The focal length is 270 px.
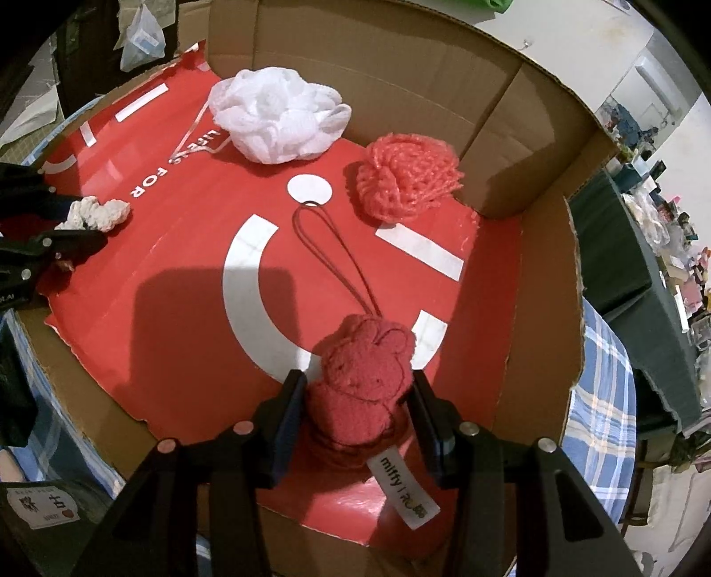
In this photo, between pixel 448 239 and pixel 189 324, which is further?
pixel 448 239

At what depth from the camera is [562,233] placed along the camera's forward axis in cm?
12.2

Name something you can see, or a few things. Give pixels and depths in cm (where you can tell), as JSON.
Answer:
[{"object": "white pouf", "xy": [278, 116], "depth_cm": 13.1}, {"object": "dark red plush toy", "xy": [365, 377], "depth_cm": 10.4}, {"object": "coral pouf", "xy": [411, 178], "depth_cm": 14.8}, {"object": "cluttered table", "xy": [658, 249]}, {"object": "long loop cord", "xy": [338, 258]}, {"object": "box walls", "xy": [400, 80], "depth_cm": 14.4}]

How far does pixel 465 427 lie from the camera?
76 millimetres

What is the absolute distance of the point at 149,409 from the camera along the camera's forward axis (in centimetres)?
9.6

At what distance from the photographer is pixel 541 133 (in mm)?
126

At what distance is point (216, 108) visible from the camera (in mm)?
121

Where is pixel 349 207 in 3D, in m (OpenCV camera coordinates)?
(-0.005, -0.069, 0.178)

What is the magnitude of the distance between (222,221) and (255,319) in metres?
0.069

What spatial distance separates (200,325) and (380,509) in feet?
0.422

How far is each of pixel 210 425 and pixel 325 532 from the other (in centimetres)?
7.4

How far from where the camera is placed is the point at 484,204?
200mm

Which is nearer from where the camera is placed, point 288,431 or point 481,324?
point 288,431

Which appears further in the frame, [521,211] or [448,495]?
[521,211]

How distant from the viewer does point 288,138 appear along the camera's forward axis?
141 millimetres

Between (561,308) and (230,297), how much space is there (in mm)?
166

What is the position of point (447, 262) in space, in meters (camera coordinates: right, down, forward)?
(0.064, -0.032, 0.181)

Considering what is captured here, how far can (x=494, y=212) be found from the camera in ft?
0.656
